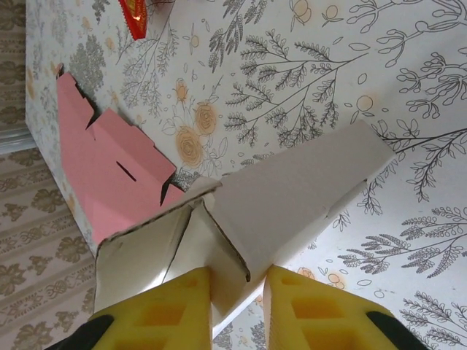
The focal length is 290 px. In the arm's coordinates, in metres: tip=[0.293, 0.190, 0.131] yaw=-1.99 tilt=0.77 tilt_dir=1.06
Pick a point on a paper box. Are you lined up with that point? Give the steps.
Paper box: pixel (245, 222)
Going straight down, the gripper lands at: (239, 283)
Error right in the image: about 0.003 m
Error up in the image: about 0.023 m
Image right, in the arm's axes = (cos(yaw), sin(yaw)) = (cos(-1.99), sin(-1.99)) = (-0.407, -0.913)
Image up, in the arm's axes = (-sin(yaw), cos(yaw)) = (0.913, -0.407)
Move = error right * image right + error up * image up = 0.003 * (-0.407, -0.913) + 0.023 * (0.913, -0.407) = (0.020, -0.012) m
Target = tip + move = (0.293, 0.190) + (0.020, -0.012) = (0.313, 0.178) m
Distance to move = sqrt(0.020^2 + (-0.012)^2) = 0.023 m
Lined up (within 0.02 m)? 0.023 >= 0.02, so no
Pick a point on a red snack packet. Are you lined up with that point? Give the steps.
Red snack packet: pixel (135, 12)
Going straight down, the gripper lands at: (239, 283)
Error right in the image: about -0.187 m
Error up in the image: about 0.108 m
Image right, in the arm's axes = (cos(yaw), sin(yaw)) = (cos(-1.99), sin(-1.99)) = (-0.407, -0.913)
Image up, in the arm's axes = (-sin(yaw), cos(yaw)) = (0.913, -0.407)
Move = error right * image right + error up * image up = -0.187 * (-0.407, -0.913) + 0.108 * (0.913, -0.407) = (0.175, 0.127) m
Target = tip + move = (0.293, 0.190) + (0.175, 0.127) = (0.468, 0.317) m
Distance to move = sqrt(0.175^2 + 0.127^2) = 0.216 m
Lined up (within 0.02 m)? 0.216 >= 0.02, so no
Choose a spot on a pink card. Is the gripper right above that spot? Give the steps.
Pink card: pixel (117, 173)
Going straight down, the gripper lands at: (239, 283)
Error right in the image: about -0.294 m
Error up in the image: about -0.061 m, after correcting for the viewing angle (in raw pixels, the point is above the landing spot)
Image right, in the arm's axes = (cos(yaw), sin(yaw)) = (cos(-1.99), sin(-1.99)) = (-0.407, -0.913)
Image up, in the arm's axes = (-sin(yaw), cos(yaw)) = (0.913, -0.407)
Move = error right * image right + error up * image up = -0.294 * (-0.407, -0.913) + (-0.061) * (0.913, -0.407) = (0.064, 0.293) m
Target = tip + move = (0.293, 0.190) + (0.064, 0.293) = (0.357, 0.483) m
Distance to move = sqrt(0.064^2 + 0.293^2) = 0.300 m
Lined up (within 0.02 m)? 0.300 >= 0.02, so no
